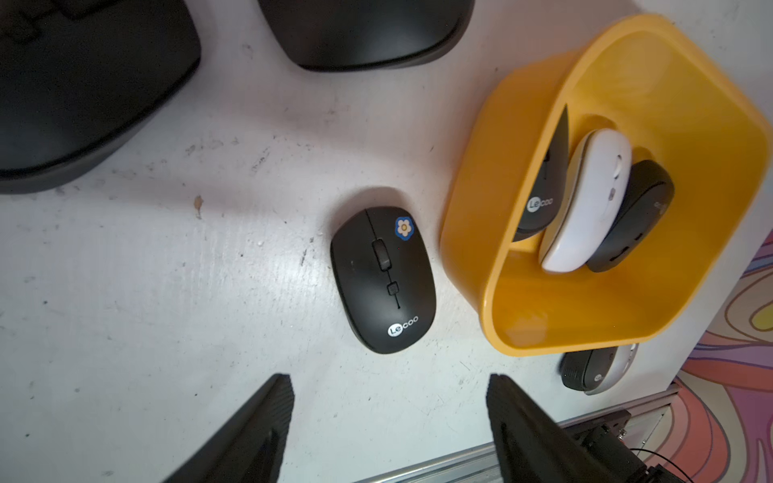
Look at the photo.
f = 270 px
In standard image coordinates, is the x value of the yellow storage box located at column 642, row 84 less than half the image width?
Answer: no
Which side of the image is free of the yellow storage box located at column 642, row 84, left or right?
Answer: left
